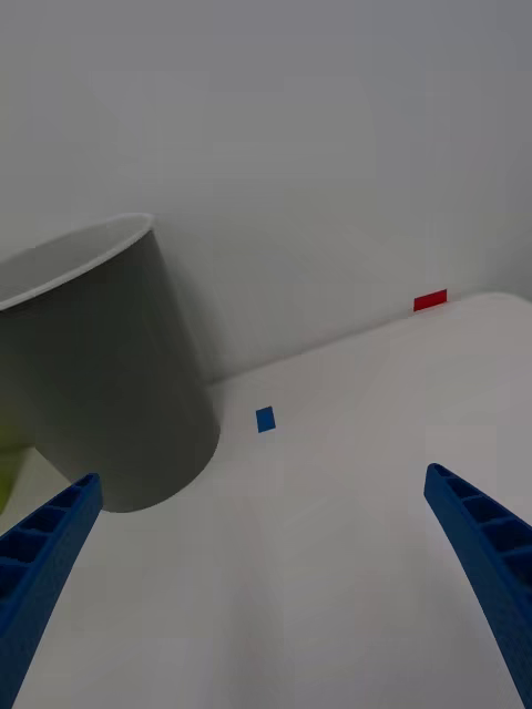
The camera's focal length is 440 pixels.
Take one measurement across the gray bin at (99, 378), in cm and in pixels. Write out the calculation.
True size ≈ 28.4 cm
Edge pixels: (49, 241), (138, 510)
Size in pixels = sqrt((138 - 49)^2 + (510 - 241)^2) = 283 px
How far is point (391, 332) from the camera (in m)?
0.53
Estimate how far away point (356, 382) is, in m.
0.47
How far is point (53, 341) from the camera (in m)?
0.30
